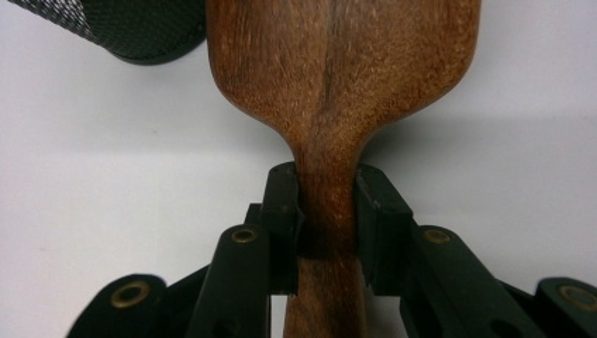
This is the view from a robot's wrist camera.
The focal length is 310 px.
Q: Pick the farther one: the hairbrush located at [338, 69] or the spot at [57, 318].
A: the spot at [57, 318]
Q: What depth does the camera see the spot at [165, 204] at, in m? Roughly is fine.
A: 0.14 m
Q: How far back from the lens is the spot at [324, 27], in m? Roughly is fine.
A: 0.07 m
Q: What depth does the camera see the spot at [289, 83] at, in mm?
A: 74 mm
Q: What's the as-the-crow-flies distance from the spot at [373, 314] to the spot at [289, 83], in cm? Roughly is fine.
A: 8 cm
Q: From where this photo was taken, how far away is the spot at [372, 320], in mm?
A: 100 mm
